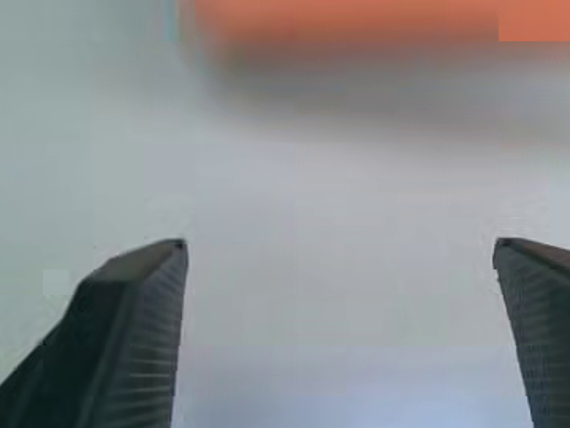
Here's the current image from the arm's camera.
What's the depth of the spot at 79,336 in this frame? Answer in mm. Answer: Somewhere near 67mm.
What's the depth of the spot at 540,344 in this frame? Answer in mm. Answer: Somewhere near 84mm.
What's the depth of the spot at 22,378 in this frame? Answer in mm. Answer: Somewhere near 64mm.
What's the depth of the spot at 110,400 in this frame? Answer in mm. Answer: Somewhere near 63mm.
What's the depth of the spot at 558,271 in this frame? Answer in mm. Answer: Somewhere near 78mm.
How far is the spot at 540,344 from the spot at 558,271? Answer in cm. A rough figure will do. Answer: ~1cm
